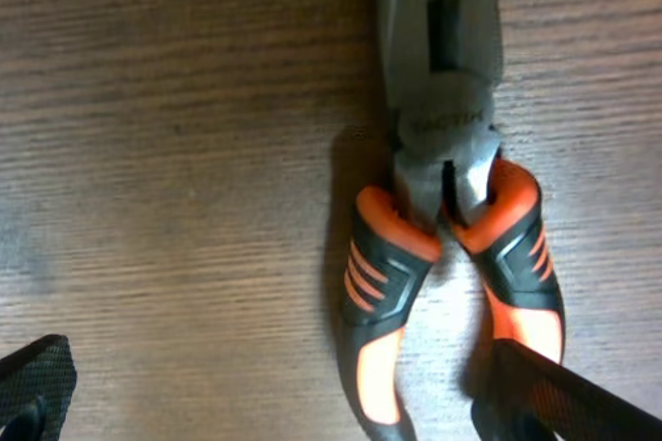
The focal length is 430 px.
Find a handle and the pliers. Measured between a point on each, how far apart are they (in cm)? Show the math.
Handle: at (394, 252), depth: about 8.3 cm
Pliers: at (459, 185), depth: about 7.8 cm
Difference across the image: about 1.7 cm
Depth difference = 8.3 - 7.8 = 0.5 cm
Straight-line distance = sqrt(difference across the image^2 + depth difference^2) = sqrt(1.7^2 + 0.5^2) = 1.8 cm
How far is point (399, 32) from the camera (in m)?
0.069
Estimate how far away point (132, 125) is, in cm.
8.6
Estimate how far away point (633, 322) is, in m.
0.116
